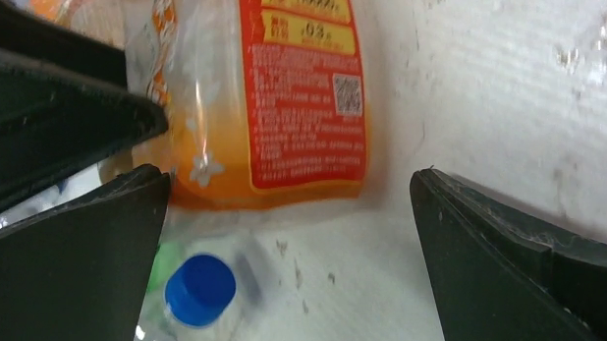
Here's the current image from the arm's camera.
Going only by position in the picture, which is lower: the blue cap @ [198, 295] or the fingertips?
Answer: In the picture, the blue cap @ [198, 295] appears lower than the fingertips.
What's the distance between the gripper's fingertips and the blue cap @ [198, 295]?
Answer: 3.4 inches, roughly.
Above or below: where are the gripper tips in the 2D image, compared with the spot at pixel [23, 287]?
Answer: In the 2D image, the gripper tips are above the spot at pixel [23, 287].
